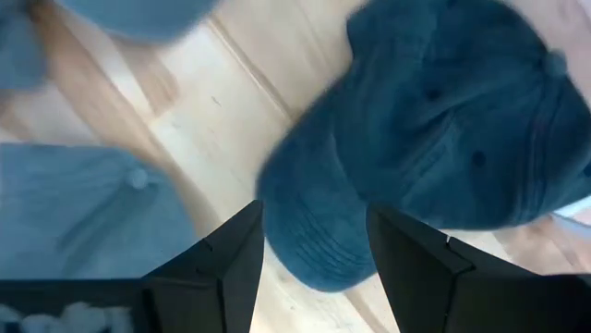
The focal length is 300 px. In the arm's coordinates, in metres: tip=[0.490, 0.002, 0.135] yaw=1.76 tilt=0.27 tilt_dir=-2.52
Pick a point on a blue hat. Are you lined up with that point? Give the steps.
Blue hat: at (142, 19)
Where the gripper would land: (326, 176)
Error right in the picture ≈ -0.142 m
Error up in the picture ≈ 0.116 m
Picture right, in the arm's axes = (cos(yaw), sin(yaw)) = (cos(1.76), sin(1.76)) = (-0.188, 0.982)
Picture up, in the arm's axes = (-sin(yaw), cos(yaw)) = (-0.982, -0.188)
Move = error right × picture right + error up × picture up = -0.142 × (-0.188, 0.982) + 0.116 × (-0.982, -0.188) = (-0.087, -0.161) m
New position = tip + move = (0.490, 0.002) + (-0.087, -0.161) = (0.403, -0.159) m
Length of the move = √((-0.087)² + (-0.161)²) = 0.183 m
Lined up (within 0.02 m)? 0.183 ≥ 0.02, so no
